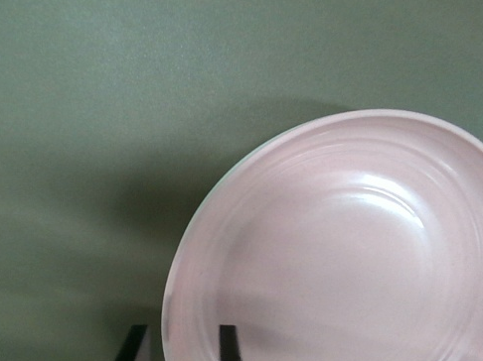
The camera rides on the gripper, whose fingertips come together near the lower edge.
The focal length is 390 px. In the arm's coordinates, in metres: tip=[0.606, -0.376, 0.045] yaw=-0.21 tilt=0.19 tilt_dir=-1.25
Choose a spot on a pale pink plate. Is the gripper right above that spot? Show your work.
Pale pink plate: at (354, 269)
Where the gripper would land: (180, 318)
Offset right in the image ≈ 0.094 m
Offset up in the image ≈ 0.014 m
Image right, in the arm's axes = (cos(yaw), sin(yaw)) = (cos(-0.21), sin(-0.21)) = (0.978, -0.208)
Image up, in the arm's axes = (-sin(yaw), cos(yaw)) = (0.208, 0.978)
Move = offset right · image right + offset up · image up = 0.094 · (0.978, -0.208) + 0.014 · (0.208, 0.978) = (0.095, -0.006) m
Goal = tip + move = (0.606, -0.376) + (0.095, -0.006) = (0.701, -0.382) m
Length of the move = √(0.095² + (-0.006)²) = 0.095 m
Lined up (within 0.02 m)? 0.095 ≥ 0.02, so no
